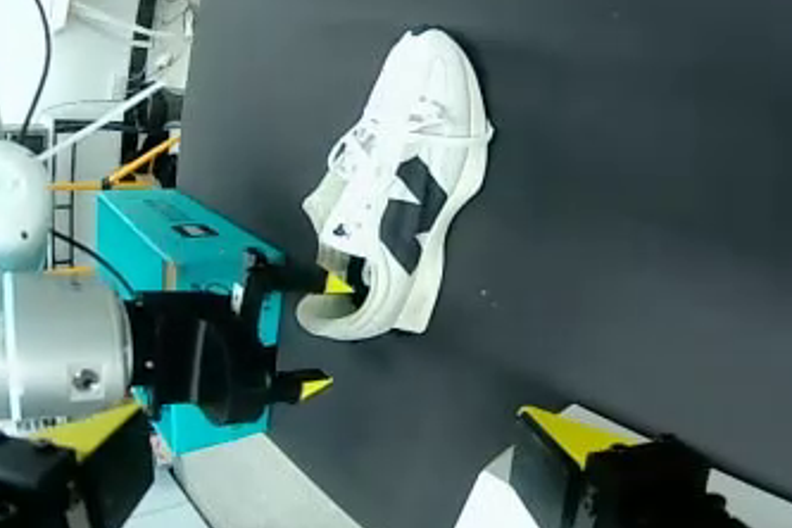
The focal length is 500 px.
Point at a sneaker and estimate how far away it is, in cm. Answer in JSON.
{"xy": [412, 162], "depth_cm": 40.3}
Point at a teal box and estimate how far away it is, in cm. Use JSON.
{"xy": [162, 241], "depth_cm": 63.2}
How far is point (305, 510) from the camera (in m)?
2.027
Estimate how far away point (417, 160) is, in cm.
40.3
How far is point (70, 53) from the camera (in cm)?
276.4
